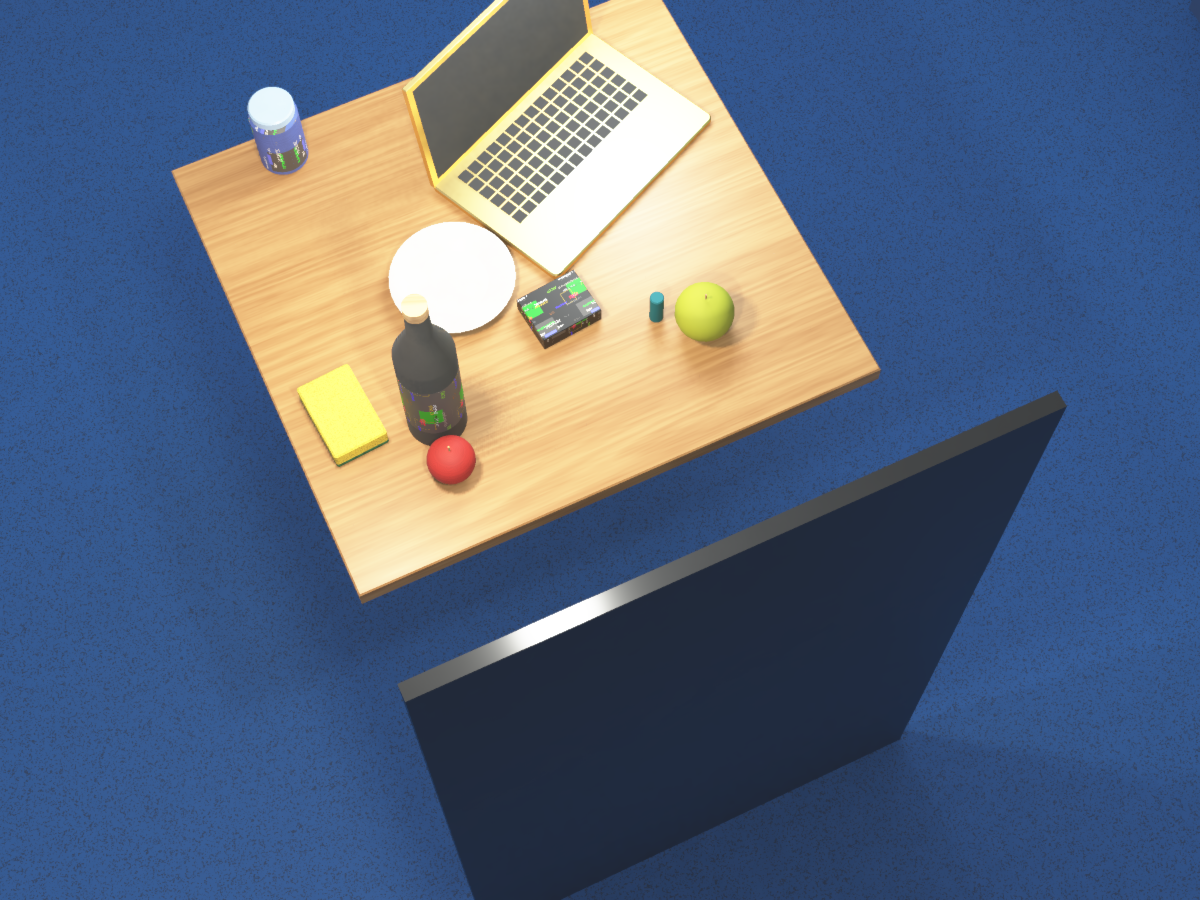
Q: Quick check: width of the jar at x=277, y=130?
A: Roughly 0.06 meters.
